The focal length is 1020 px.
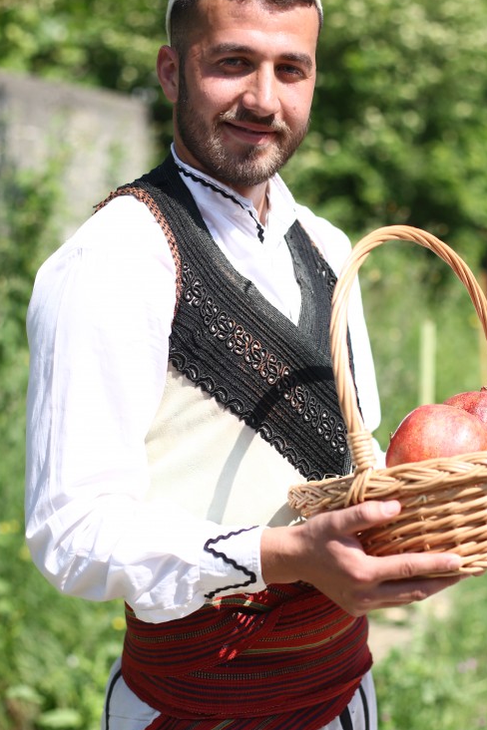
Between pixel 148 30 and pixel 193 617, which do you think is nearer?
pixel 193 617

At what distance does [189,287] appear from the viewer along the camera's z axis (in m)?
1.42

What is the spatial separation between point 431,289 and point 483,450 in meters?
7.45

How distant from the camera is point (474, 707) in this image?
3.44 metres

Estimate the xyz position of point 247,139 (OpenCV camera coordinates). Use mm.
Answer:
(7, -333, 1515)

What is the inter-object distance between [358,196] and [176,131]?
8.92m

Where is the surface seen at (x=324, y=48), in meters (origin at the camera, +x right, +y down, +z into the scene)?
(0.82, -3.17, 10.30)

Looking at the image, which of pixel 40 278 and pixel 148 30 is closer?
pixel 40 278

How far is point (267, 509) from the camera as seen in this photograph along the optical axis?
147cm

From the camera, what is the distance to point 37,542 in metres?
1.32

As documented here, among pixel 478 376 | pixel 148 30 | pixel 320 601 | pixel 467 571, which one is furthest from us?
pixel 148 30

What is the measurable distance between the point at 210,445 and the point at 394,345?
4210mm

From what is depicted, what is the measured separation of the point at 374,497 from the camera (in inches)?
48.0

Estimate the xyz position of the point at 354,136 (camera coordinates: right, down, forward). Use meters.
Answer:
(1.09, -2.24, 10.04)

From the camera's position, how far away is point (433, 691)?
3400mm

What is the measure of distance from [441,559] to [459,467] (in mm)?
112

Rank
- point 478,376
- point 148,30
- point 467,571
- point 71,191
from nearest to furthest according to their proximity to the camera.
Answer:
1. point 467,571
2. point 71,191
3. point 478,376
4. point 148,30

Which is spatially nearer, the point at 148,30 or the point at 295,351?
the point at 295,351

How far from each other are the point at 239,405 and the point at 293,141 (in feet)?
1.40

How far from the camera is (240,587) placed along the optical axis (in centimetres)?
127

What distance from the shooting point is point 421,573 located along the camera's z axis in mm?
1196

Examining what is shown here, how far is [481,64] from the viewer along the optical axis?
11008mm

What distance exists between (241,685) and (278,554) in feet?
0.94
